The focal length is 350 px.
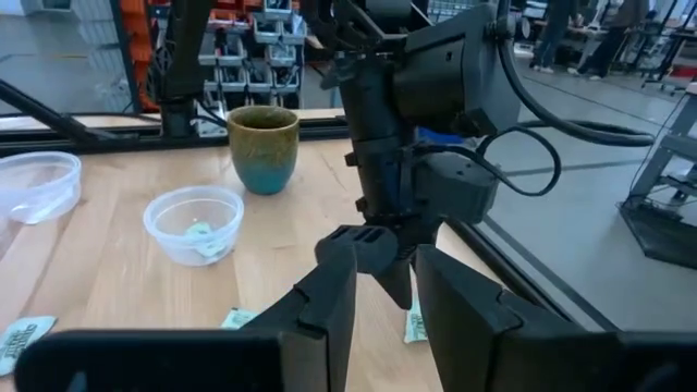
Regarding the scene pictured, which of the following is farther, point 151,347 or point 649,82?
point 649,82

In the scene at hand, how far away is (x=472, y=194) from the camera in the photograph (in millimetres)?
258

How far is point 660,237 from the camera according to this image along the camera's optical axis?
216.6 centimetres

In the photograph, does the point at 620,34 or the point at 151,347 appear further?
the point at 620,34

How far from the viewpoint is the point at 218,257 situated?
0.41m

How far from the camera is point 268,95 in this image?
220.2 cm

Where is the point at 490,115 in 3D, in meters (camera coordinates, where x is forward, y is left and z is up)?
(0.212, -0.085, 0.050)

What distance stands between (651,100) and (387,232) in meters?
5.92

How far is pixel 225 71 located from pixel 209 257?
1.98 metres

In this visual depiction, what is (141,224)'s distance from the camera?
44.7 centimetres

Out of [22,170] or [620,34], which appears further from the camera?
[620,34]

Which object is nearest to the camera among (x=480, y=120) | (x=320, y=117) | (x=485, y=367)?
(x=485, y=367)

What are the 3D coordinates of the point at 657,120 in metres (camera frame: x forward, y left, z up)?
(3.854, -3.399, 0.864)

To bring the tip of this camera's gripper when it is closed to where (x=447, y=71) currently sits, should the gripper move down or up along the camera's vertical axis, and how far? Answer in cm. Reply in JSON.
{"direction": "up", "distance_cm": 9.5}

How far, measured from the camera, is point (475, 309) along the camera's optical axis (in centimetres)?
6.6

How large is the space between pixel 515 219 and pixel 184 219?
6.965 ft

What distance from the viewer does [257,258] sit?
0.42m

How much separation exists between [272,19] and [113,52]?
1.07 metres

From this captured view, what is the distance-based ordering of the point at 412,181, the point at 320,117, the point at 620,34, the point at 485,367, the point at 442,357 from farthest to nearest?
1. the point at 620,34
2. the point at 320,117
3. the point at 412,181
4. the point at 442,357
5. the point at 485,367

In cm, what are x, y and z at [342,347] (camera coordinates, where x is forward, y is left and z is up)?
(7.5, 0.2, -3.2)

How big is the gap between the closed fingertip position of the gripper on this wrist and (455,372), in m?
0.04

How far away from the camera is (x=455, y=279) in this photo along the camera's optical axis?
8.0 centimetres

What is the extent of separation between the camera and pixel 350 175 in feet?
1.99

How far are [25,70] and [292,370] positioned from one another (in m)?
4.18

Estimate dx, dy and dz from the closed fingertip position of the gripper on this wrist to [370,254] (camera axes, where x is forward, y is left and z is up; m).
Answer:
(0.130, -0.003, -0.020)

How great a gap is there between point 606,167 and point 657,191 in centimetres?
51.5

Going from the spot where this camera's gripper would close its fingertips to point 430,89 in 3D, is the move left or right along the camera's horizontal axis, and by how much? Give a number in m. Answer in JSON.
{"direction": "right", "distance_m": 0.040}
